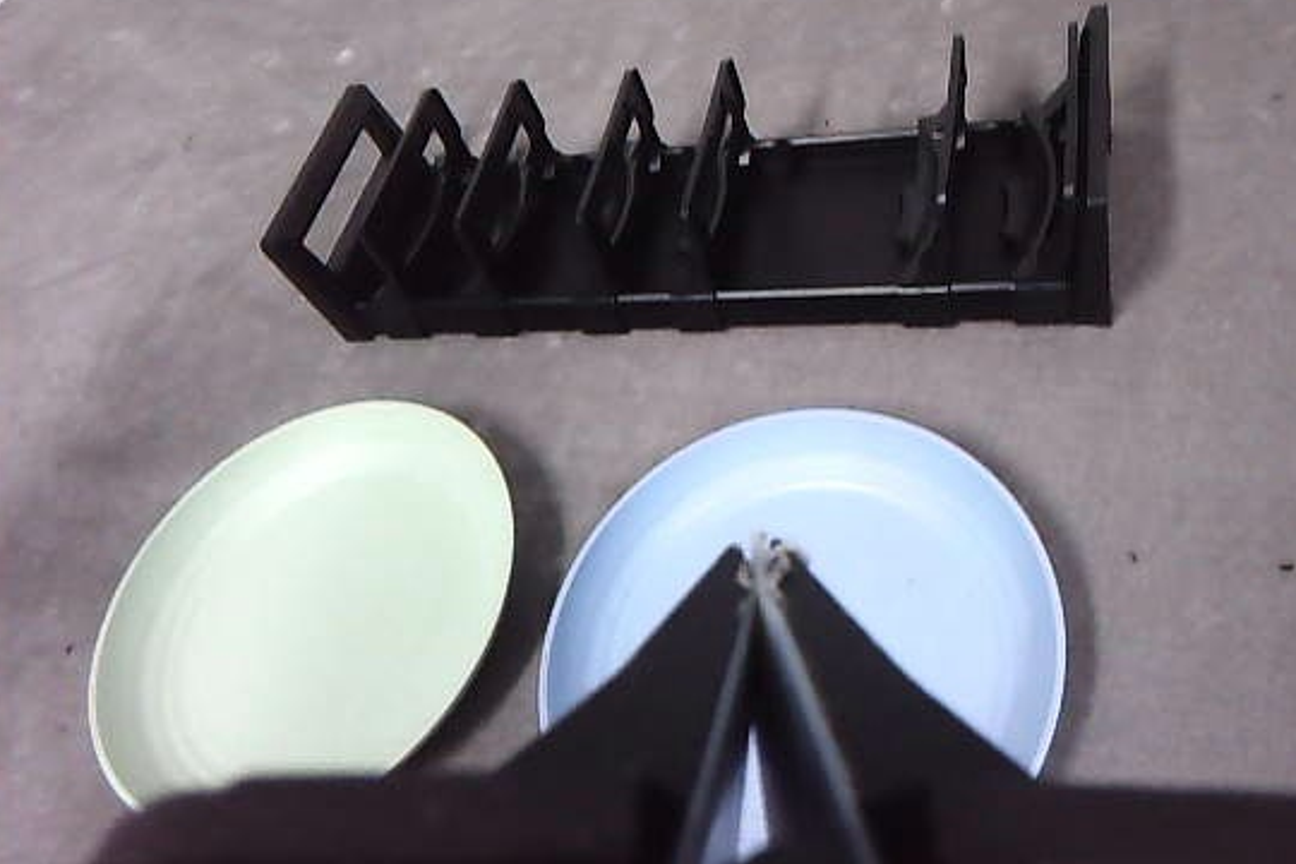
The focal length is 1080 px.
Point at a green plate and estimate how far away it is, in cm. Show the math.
Position in the image: (303, 613)
Edge pixels: (105, 623), (509, 569)
Size in pixels = sqrt((509 - 105)^2 + (623 - 569)^2) = 408 px
Actual size ≈ 18.7 cm
Distance = focal length * actual size / size in pixels = 1080 * 18.7 / 408 = 49.5 cm
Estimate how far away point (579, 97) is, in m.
0.670
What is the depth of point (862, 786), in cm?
7.8
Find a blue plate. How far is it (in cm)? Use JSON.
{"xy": [922, 546], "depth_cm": 44.0}
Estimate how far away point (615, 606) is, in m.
0.462
